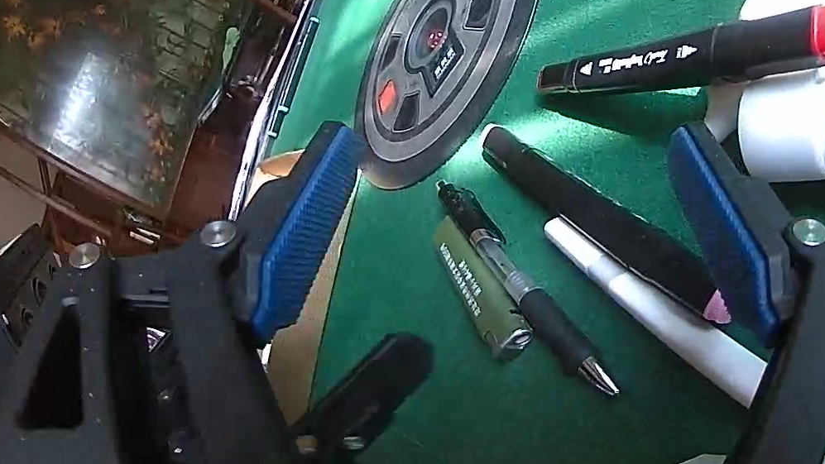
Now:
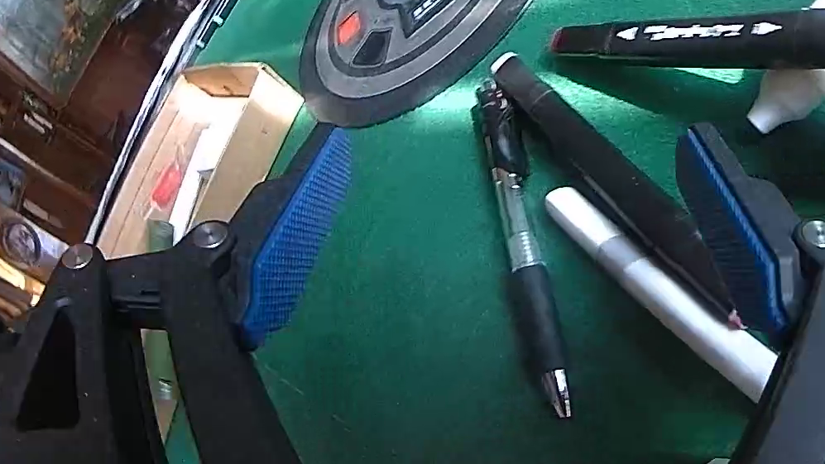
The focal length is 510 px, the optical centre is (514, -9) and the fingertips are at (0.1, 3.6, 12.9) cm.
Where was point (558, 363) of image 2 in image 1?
[585, 354]
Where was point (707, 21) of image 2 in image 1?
[642, 49]
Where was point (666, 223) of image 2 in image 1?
[634, 243]
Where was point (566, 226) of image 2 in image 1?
[564, 251]
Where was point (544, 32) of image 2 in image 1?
[535, 72]
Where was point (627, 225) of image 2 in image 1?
[602, 248]
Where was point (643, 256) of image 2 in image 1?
[623, 273]
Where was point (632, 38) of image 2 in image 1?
[590, 73]
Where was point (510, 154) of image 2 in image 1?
[514, 194]
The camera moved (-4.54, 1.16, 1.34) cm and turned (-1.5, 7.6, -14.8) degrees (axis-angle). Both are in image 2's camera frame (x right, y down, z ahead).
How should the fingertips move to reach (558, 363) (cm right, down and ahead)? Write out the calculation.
Same point in image 1: (585, 354)
Lens distortion: too large to triangulate
Estimated depth ≈ 12.2 cm
Right of the camera ≈ 1.3 cm
Down from the camera ≈ 11.1 cm
From the fingertips = (right, down, depth) - fingertips = (1.3, 11.1, 12.2) - (0.1, 3.6, 12.9) = (1.2, 7.5, -0.7) cm
Would the fingertips close on that exact spot? no
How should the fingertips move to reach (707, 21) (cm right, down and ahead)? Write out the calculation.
Same point in image 1: (642, 49)
Lens distortion: small
Corrected for the turn = (642, 49) rotated by (1.5, -7.6, 14.8) degrees = (556, 56)
Disparity in x = 556 - 707 = -151 px
Pixels from centre = 556 - 514 = 42 px
Depth = (focal length × move right - pixels from centre × move ahead) / disparity = (510 × (-4.54) - 42 × 1.34) / (-151) = (-2315.4 - 56.28) / (-151) = -2371.68 / (-151) = 15.7 cm
Right of the camera ≈ 6.3 cm
Down from the camera ≈ 1.0 cm
From the fingertips = (right, down, depth) - fingertips = (6.3, 1.0, 15.7) - (0.1, 3.6, 12.9) = (6.2, -2.6, 2.8) cm
Would the fingertips close on that exact spot? no
